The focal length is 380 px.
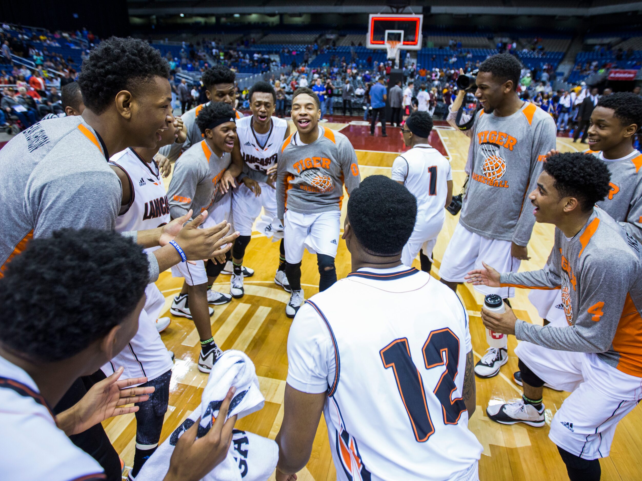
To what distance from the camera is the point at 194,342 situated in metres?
3.39

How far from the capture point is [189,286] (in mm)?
2960

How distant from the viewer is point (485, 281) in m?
2.34

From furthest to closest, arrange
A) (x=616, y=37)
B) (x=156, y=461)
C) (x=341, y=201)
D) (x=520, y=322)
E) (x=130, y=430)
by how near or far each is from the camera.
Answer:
(x=616, y=37)
(x=341, y=201)
(x=130, y=430)
(x=520, y=322)
(x=156, y=461)

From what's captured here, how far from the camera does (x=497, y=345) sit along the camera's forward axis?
2937 millimetres

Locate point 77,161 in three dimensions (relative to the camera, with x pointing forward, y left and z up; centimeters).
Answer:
(136, 86, 28)

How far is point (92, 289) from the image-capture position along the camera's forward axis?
0.85 meters

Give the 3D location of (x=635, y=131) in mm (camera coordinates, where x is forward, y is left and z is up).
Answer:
(2452, -2048, 709)

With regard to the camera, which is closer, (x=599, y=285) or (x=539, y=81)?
(x=599, y=285)

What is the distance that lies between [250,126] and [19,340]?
3400mm

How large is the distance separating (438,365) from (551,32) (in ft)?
127

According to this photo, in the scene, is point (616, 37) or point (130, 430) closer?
point (130, 430)

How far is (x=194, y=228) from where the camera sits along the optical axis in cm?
173

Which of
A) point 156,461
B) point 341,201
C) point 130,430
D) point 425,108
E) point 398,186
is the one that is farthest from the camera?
point 425,108

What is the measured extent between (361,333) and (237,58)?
30.6 metres

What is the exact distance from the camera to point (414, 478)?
3.98 feet

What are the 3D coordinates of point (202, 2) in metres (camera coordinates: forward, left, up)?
(34.10, 10.46, 21.15)

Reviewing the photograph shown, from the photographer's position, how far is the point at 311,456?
7.78 feet

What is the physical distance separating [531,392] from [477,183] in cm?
160

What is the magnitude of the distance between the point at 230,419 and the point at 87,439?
0.97 metres

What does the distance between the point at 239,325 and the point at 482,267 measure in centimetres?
224

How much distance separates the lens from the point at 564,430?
1849 mm

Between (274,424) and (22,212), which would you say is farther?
(274,424)
